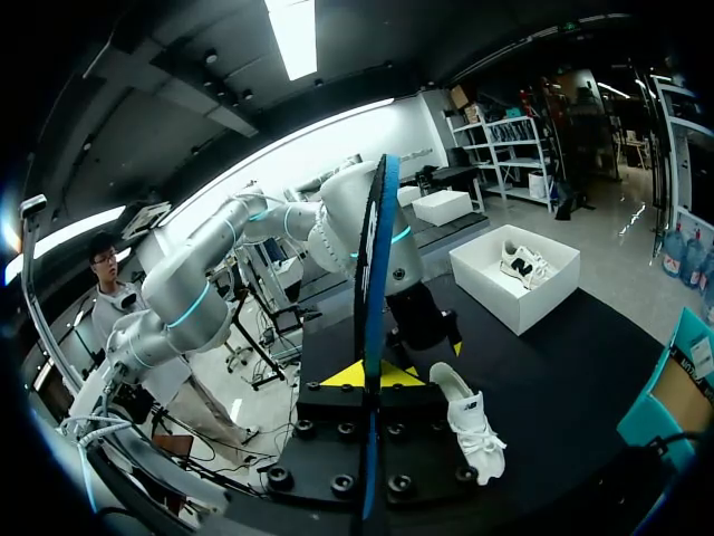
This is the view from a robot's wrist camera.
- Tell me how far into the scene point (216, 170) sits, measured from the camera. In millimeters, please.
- Point (216, 170) sits about 3694 mm away.
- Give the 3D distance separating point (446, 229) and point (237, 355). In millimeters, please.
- They're about 2614 mm apart.
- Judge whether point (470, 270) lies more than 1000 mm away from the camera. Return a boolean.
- false
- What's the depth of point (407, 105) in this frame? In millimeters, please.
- Depth: 3943 mm.
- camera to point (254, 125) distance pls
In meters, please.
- Around 3.371 m.
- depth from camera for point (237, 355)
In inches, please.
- 92.2 in.
